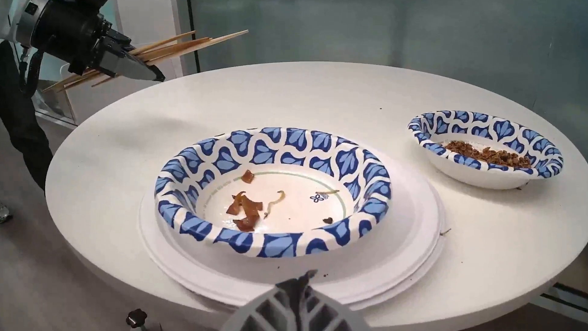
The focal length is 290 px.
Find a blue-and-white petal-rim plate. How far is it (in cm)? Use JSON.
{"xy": [330, 178], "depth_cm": 28.5}
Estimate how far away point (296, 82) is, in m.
0.685
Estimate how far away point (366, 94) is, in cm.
60.1
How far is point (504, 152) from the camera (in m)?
0.342
